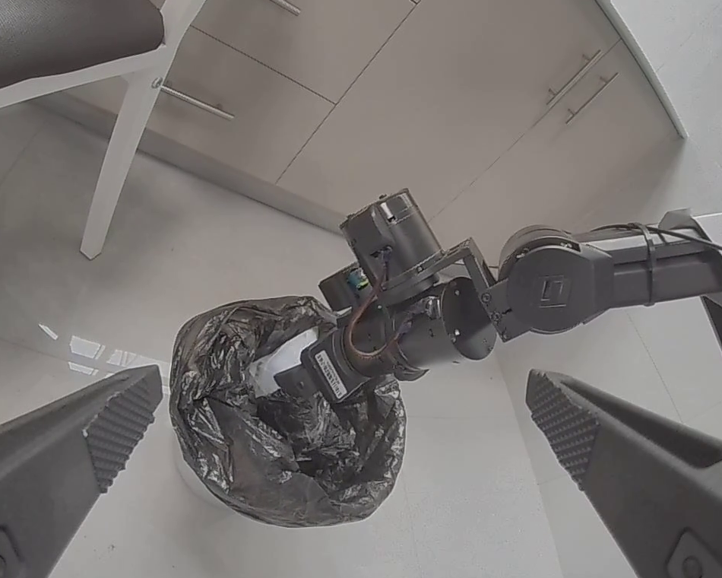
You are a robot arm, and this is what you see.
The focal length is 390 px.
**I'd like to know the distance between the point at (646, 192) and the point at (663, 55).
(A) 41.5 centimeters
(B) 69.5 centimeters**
A

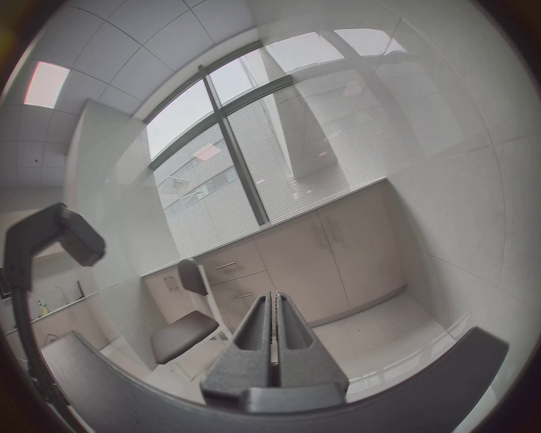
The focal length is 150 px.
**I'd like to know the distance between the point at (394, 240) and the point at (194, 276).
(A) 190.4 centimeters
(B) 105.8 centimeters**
B

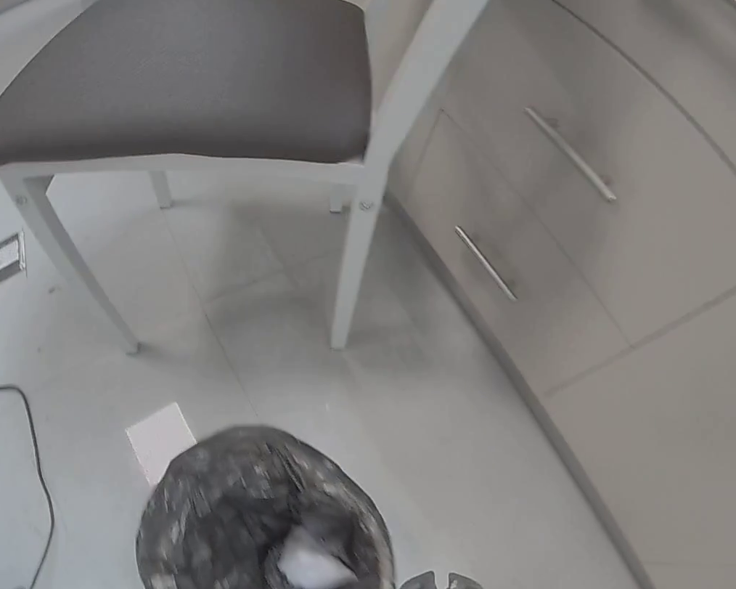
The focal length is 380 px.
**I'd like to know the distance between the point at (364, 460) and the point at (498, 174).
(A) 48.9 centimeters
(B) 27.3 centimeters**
A

